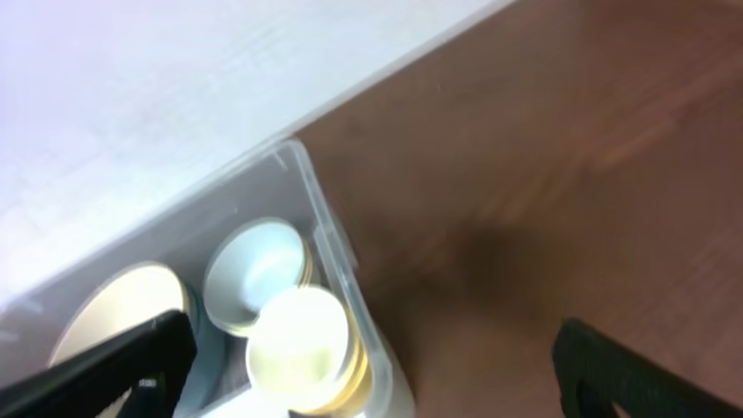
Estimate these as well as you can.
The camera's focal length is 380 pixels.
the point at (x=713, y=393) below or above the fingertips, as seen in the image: below
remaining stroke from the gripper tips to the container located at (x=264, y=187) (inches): 12.0
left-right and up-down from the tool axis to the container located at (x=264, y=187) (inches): left by 4.5 and down by 3.0
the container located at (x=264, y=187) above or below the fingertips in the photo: above
